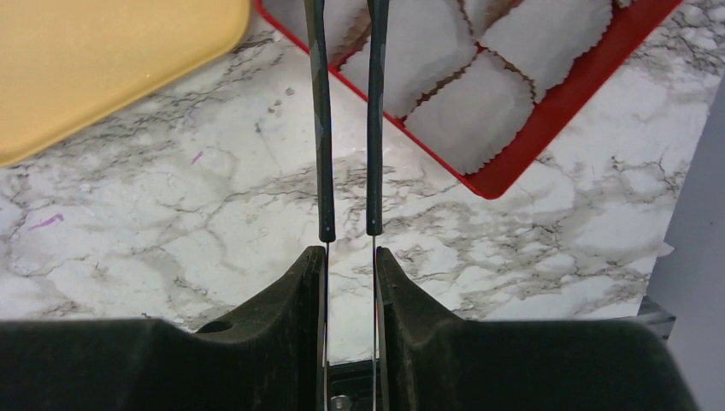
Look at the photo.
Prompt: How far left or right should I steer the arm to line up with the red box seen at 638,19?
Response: Probably 18.6 cm right.

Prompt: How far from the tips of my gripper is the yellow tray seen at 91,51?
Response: Around 22.0 cm to the yellow tray seen at 91,51.

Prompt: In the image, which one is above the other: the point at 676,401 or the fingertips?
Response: In the image, the fingertips are above the point at 676,401.

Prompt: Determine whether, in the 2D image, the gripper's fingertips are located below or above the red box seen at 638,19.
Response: The gripper's fingertips appear below the red box seen at 638,19 in the 2D image.

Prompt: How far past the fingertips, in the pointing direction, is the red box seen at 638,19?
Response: Approx. 16.9 cm.

